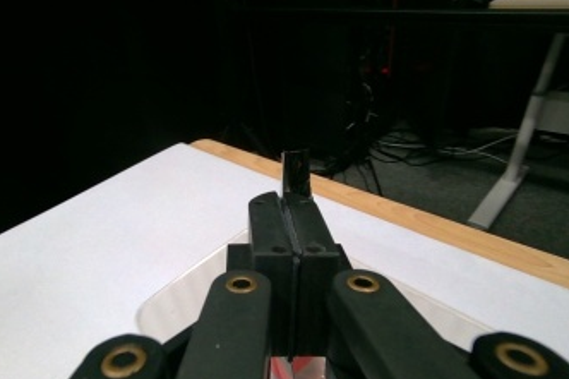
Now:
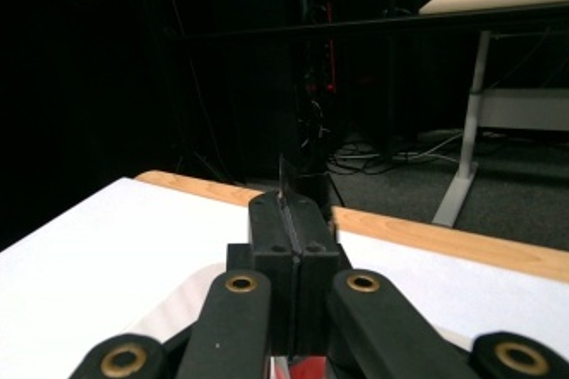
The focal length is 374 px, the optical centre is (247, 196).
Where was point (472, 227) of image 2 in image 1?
[509, 231]
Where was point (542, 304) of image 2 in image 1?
[540, 303]
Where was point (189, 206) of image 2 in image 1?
[238, 176]
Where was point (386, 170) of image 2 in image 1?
[429, 163]
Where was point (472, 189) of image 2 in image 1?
[517, 193]
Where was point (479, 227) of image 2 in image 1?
[516, 232]
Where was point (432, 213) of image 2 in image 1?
[470, 212]
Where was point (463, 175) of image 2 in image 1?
[510, 178]
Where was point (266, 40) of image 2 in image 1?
[326, 20]
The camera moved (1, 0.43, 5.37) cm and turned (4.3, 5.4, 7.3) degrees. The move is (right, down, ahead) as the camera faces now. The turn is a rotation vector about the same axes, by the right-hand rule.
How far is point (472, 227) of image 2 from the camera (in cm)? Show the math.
Same point in image 1: (509, 231)
Lens distortion: small
With the camera's turn undone = (509, 231) rotated by (-4.3, -5.4, -7.3) degrees = (465, 227)
Shift in x = 465 - 472 = -7 px, too small to triangulate
Depth by eye ~ 130.6 cm
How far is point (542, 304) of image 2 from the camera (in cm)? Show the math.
Same point in image 1: (540, 303)
Lens distortion: small
With the camera's turn undone = (540, 303) rotated by (-4.3, -5.4, -7.3) degrees = (504, 291)
Shift in x = 504 - 542 = -38 px
Pixels from centre = 504 - 247 = 257 px
Depth = (focal length * move right - pixels from centre * move ahead) / shift = (374 * 1 - 257 * 5.37) / (-38) = (374 - 1380.09) / (-38) = -1006.09 / (-38) = 26.5 cm
